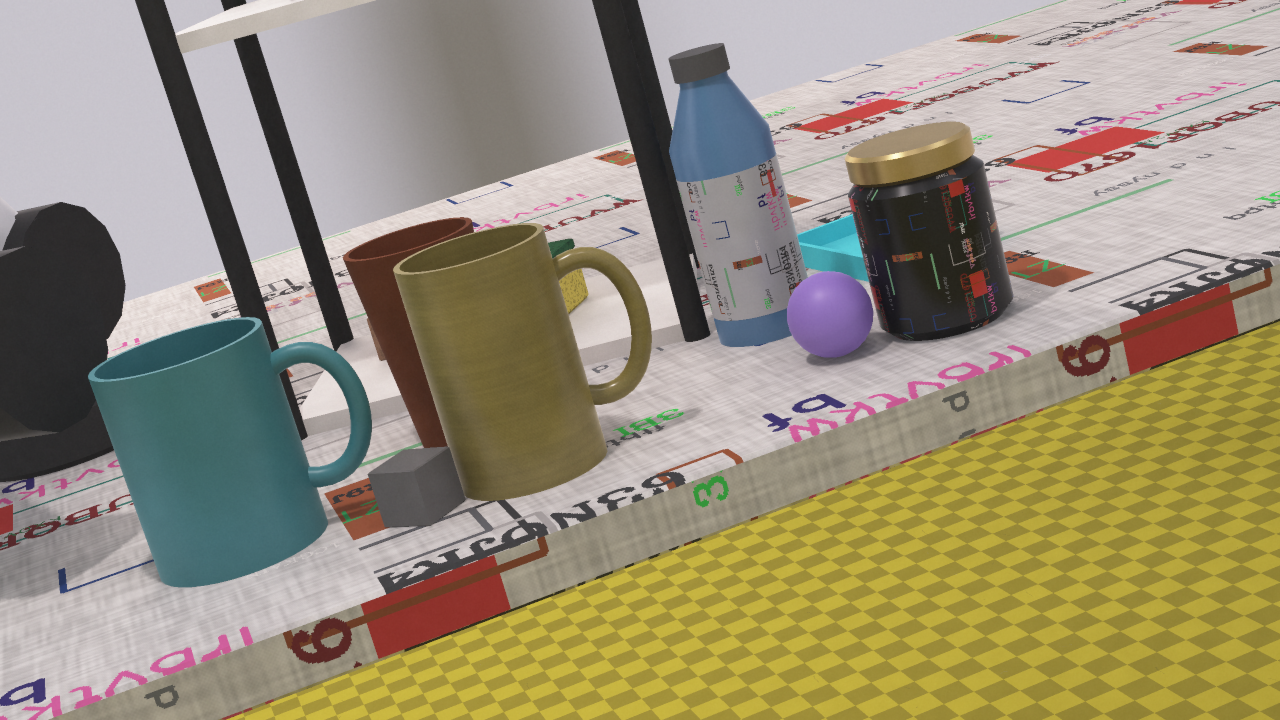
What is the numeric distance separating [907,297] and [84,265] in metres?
0.530

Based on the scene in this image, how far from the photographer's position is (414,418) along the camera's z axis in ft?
3.306

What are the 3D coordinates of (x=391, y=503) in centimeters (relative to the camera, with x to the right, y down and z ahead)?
(-11.4, 6.6, 90.0)

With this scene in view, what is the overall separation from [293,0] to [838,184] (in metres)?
0.453

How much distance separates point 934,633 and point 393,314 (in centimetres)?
168.8

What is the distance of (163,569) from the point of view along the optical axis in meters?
0.910

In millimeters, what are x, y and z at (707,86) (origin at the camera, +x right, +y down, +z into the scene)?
(35, -141, 1012)

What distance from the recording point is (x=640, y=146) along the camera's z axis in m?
1.048

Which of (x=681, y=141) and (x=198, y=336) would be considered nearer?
(x=198, y=336)

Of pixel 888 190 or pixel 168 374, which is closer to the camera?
pixel 168 374

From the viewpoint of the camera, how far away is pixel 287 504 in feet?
2.966

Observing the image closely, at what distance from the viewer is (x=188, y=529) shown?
0.891 metres

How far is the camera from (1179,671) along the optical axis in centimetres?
227.3

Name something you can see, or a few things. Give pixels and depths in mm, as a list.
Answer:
- bottle (733, 201): 1014 mm

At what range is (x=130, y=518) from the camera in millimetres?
1040

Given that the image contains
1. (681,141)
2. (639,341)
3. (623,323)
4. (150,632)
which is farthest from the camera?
(623,323)

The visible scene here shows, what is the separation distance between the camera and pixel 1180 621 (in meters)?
2.391

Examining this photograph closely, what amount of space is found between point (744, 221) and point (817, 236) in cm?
18.7
